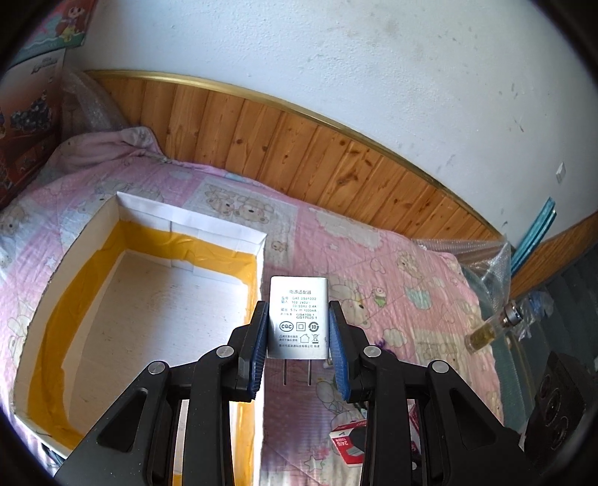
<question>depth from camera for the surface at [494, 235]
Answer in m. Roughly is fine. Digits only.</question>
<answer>0.73</answer>
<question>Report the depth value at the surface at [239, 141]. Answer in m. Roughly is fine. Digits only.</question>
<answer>0.51</answer>
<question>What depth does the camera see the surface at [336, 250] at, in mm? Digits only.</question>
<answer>533</answer>
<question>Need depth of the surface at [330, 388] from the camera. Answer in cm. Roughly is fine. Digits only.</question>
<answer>30</answer>
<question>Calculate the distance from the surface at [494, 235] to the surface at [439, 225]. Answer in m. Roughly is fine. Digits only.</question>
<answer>0.36</answer>
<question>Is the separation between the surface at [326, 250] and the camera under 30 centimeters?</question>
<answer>No.</answer>
